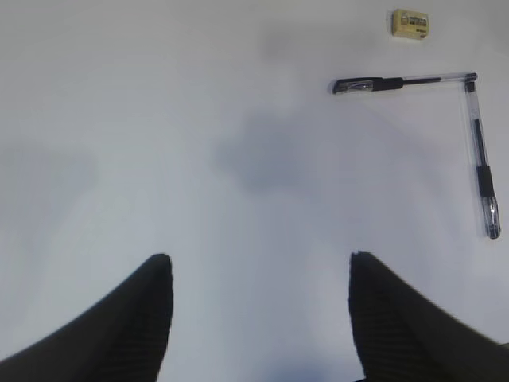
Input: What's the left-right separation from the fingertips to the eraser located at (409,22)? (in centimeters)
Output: Maybe 14.1 cm right.
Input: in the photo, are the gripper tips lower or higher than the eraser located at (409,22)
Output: The gripper tips are lower in the photo.
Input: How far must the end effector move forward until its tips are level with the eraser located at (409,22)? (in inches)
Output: It's 11.7 in.
